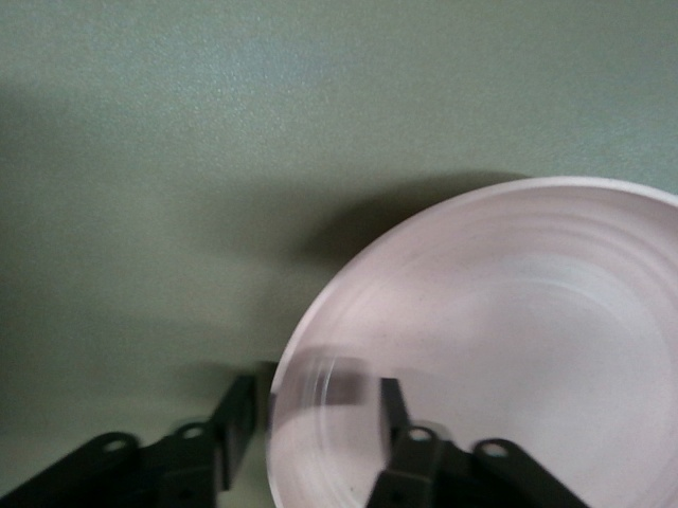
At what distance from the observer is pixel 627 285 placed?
6.35 inches

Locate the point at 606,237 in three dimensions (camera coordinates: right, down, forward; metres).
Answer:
(0.100, -0.008, 0.154)

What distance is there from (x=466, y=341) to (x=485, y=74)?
10.1 cm

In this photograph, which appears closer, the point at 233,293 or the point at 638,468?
the point at 233,293

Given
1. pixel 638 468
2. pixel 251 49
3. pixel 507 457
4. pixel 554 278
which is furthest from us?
pixel 638 468

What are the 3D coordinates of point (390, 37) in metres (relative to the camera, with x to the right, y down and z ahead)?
(0.016, -0.076, 0.139)

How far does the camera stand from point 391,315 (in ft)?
0.53

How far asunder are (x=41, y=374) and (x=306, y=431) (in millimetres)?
111

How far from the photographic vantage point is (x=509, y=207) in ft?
0.50

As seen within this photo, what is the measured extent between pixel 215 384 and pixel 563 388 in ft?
0.48

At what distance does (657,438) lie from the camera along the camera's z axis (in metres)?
0.18

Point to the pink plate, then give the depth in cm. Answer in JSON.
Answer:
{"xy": [509, 349], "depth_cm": 16.7}

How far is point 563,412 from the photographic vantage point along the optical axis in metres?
0.17

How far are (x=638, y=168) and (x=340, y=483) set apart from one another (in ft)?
0.57

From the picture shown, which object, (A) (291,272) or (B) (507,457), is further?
(A) (291,272)

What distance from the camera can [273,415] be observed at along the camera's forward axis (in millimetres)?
154

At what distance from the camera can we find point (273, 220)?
6.05 inches

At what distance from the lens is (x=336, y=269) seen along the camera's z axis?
0.16 meters
